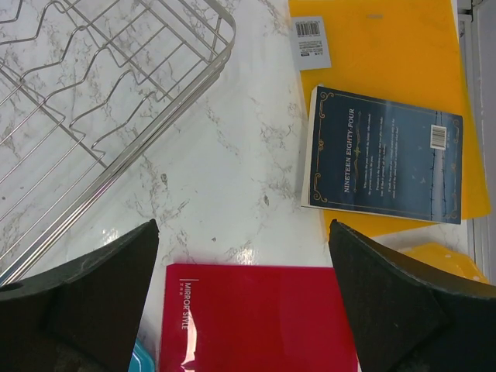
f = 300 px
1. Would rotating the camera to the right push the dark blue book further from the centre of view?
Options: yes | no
no
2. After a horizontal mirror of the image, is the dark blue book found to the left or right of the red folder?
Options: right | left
left
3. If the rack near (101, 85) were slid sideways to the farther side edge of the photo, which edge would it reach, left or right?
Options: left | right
right
